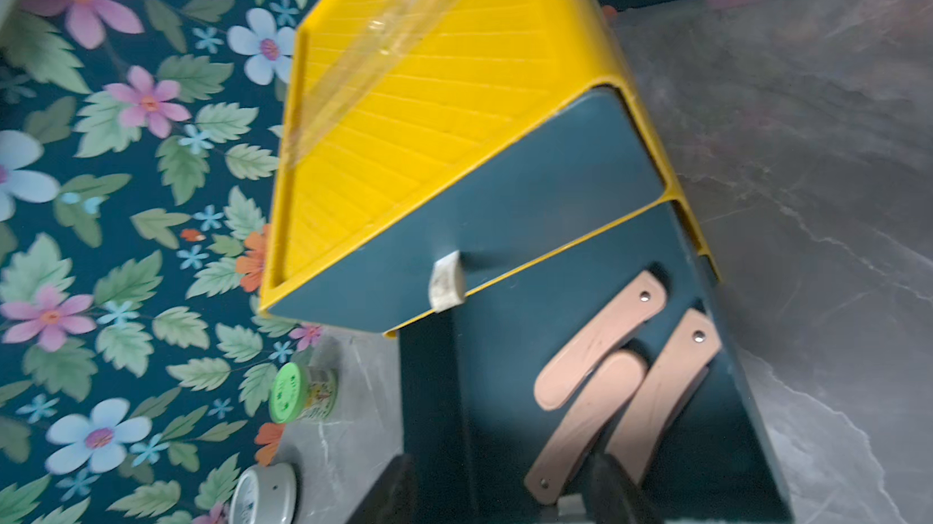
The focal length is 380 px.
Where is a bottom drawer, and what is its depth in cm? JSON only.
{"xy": [476, 354], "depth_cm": 27.4}
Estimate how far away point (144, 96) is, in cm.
44.3
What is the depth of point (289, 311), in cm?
18.6
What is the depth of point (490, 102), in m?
0.126
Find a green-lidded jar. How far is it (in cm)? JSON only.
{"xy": [306, 386], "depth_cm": 47.3}
